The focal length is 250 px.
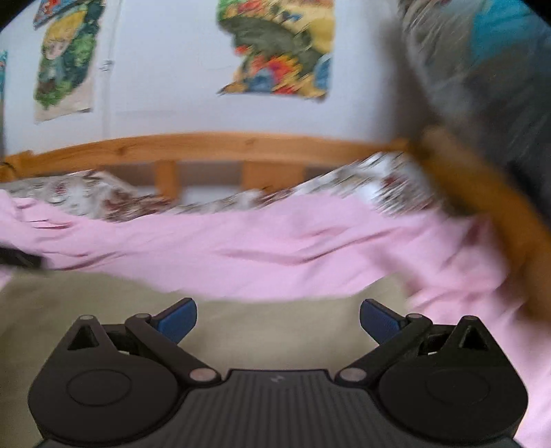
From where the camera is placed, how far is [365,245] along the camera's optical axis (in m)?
0.281

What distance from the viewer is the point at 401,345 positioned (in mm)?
66

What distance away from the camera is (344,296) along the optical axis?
25.5cm

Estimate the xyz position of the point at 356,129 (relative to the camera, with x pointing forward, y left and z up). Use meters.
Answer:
(0.517, -0.177, 0.242)

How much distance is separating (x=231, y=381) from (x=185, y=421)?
0.65 inches

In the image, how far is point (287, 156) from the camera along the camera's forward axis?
18.70 inches

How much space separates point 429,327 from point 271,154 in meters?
0.446

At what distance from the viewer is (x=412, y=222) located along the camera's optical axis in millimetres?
290

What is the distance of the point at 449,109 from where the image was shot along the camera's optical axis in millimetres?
264

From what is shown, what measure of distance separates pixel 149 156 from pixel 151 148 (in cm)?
1.9

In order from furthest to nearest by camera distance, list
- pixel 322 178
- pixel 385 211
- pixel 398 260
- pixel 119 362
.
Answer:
pixel 322 178
pixel 385 211
pixel 398 260
pixel 119 362

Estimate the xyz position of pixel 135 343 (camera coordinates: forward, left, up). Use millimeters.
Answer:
(72, 48, -35)

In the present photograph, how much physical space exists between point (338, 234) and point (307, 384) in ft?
0.842

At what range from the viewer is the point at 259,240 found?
0.350 m

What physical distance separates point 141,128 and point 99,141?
0.108m

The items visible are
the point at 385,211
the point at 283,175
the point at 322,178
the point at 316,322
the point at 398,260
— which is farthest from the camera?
the point at 283,175

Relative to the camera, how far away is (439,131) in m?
0.417

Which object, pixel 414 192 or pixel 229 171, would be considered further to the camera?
pixel 229 171

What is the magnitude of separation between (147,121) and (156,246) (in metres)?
0.333

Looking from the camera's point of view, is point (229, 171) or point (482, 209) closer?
point (482, 209)

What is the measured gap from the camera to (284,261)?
313 mm

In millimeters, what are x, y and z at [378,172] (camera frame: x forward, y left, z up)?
(365, -156, 101)

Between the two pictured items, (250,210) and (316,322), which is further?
(250,210)
